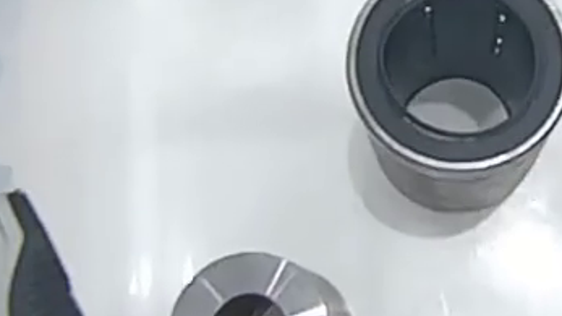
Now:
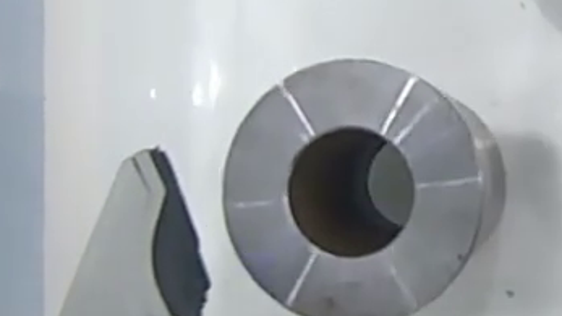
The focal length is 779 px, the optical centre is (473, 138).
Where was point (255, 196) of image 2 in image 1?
out of view
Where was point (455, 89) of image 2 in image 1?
[313, 266]
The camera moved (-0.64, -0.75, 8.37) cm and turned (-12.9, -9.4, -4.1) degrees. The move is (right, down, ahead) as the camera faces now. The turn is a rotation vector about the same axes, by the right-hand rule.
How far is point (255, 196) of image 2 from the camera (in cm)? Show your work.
Same point in image 1: out of view, so can't triangulate
Depth by eye ≈ 11.0 cm
